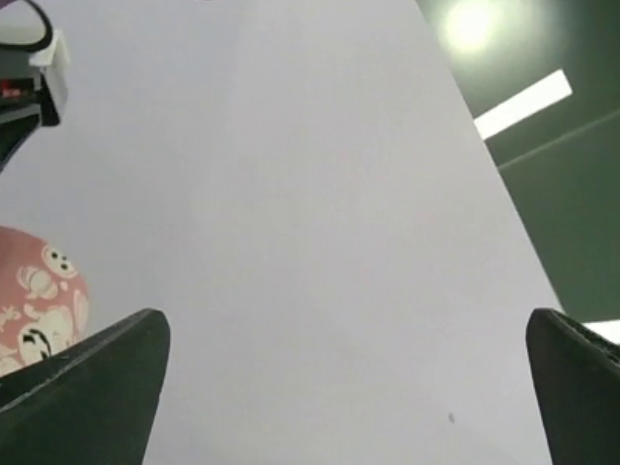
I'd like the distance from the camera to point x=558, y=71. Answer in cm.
116
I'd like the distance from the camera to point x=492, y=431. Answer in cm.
77
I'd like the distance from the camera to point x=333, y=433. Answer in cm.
70
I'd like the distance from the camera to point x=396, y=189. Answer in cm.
79
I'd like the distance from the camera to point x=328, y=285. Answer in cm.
73
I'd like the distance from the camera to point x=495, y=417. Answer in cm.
78
